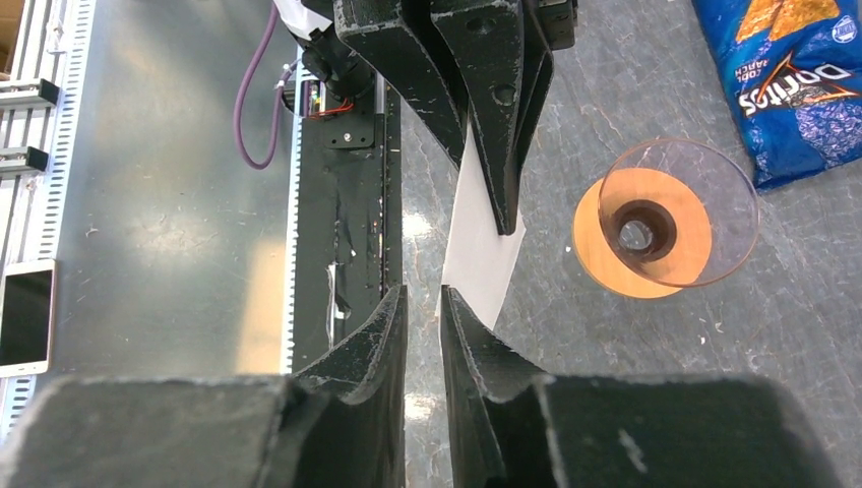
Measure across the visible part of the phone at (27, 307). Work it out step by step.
Actual size ≈ 15.3 cm
Edge pixels: (27, 262), (27, 374)
Apparent size = 374 − 262 = 112 px
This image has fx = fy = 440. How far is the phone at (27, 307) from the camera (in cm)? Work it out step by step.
Depth = focal length × actual size / apparent size = 440 × 15.3 / 112 = 60.1 cm
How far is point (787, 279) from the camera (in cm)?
50.8
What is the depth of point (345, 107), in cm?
59.8
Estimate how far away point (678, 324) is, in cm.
51.1
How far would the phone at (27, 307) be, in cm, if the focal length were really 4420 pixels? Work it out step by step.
Depth = focal length × actual size / apparent size = 4420 × 15.3 / 112 = 603.8 cm
